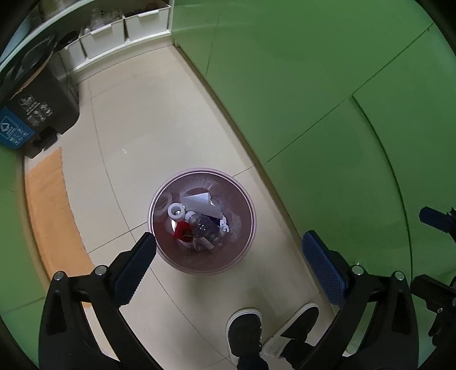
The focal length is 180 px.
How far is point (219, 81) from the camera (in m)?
0.503
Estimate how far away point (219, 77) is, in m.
0.489
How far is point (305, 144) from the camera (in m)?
0.334
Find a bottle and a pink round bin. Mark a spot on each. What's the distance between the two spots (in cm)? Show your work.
Bottle: at (203, 228), depth ≈ 44.9 cm
Pink round bin: at (227, 191), depth ≈ 39.7 cm
Difference across the image ≈ 11.7 cm
Depth difference = 44.9 − 39.7 = 5.2 cm
Straight-line distance = √(difference across the image² + depth difference²) = √(11.7² + 5.2²) = 12.8 cm
